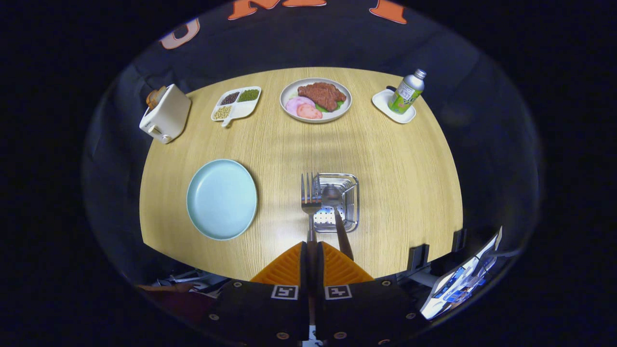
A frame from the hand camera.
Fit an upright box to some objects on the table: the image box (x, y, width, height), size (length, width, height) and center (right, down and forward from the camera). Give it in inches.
- light blue plate: [187, 159, 70, 81]; [8.5, 7.9, 0.7]; [-8.4, 2.6, 12.8] in
- plate of food: [280, 78, 72, 45]; [8.0, 7.5, 1.5]; [0.5, -10.1, 15.9] in
- white divided dish: [280, 78, 72, 45]; [8.2, 7.9, 1.1]; [0.8, -10.2, 16.1] in

